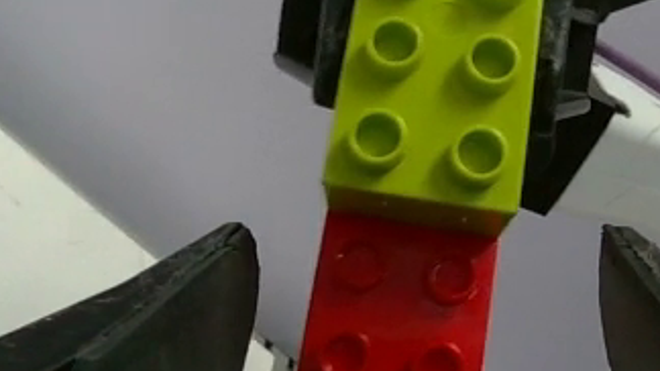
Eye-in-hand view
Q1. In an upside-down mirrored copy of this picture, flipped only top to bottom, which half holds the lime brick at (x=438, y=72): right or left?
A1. right

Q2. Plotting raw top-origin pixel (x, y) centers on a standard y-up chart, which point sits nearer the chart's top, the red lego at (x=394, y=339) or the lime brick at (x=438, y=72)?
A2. the red lego

